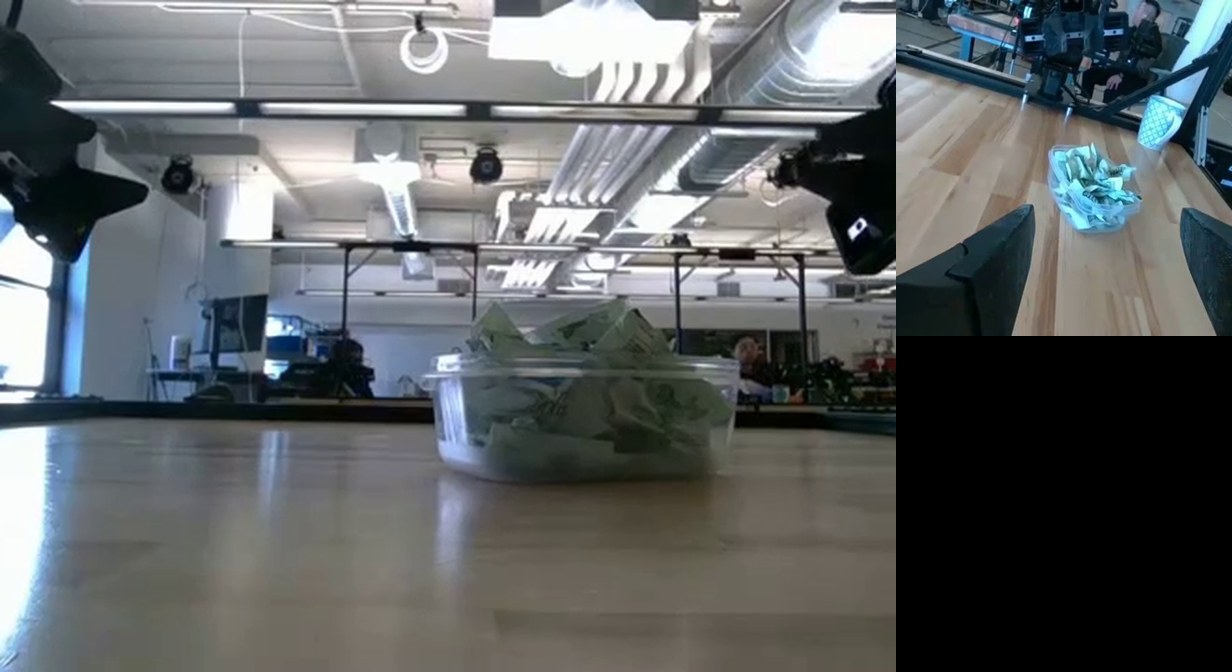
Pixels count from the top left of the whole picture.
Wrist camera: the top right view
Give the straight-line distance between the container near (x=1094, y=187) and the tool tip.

It measures 25.2 cm.

